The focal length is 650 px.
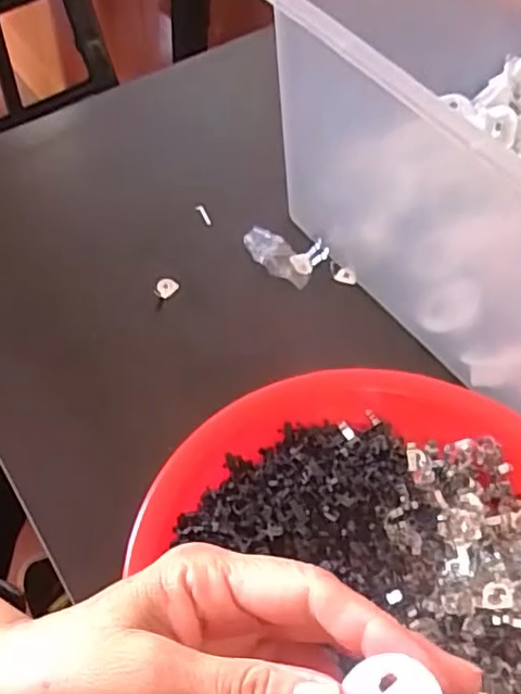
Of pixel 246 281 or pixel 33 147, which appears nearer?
pixel 246 281

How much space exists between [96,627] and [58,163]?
35.6 cm

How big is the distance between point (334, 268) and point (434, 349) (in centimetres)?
8.1

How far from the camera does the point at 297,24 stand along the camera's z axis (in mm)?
319

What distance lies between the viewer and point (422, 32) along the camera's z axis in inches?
21.25

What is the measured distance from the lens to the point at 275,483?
315 millimetres

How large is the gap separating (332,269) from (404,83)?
0.145 metres

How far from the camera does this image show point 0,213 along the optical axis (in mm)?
434

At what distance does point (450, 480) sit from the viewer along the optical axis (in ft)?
1.083

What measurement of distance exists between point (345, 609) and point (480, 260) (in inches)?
10.72

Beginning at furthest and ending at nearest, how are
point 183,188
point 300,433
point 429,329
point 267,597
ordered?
point 183,188, point 429,329, point 300,433, point 267,597

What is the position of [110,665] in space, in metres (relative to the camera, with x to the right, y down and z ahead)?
(-0.045, 0.096, 0.179)

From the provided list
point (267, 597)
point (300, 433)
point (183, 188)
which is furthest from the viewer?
point (183, 188)

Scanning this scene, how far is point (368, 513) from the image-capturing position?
0.312 m

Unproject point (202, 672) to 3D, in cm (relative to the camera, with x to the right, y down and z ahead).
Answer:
(-1.7, 9.6, 17.7)

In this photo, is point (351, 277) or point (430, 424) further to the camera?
point (351, 277)

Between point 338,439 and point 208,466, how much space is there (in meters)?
0.070

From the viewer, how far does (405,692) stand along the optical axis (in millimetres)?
168

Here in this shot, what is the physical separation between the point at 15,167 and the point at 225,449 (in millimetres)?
262

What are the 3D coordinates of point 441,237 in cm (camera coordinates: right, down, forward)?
(10.5, -6.1, 41.9)

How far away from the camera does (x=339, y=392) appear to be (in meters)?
0.352

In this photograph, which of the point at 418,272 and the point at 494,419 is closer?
the point at 494,419

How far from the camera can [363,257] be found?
422mm
